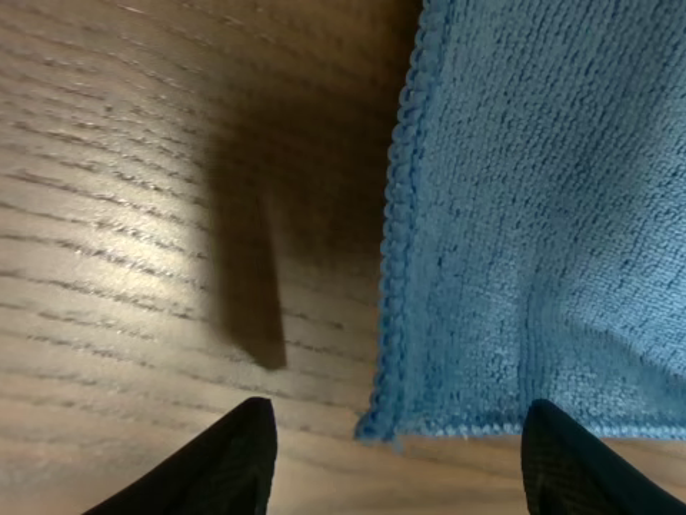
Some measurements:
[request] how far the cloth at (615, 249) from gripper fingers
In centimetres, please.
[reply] It's 6.4 centimetres.
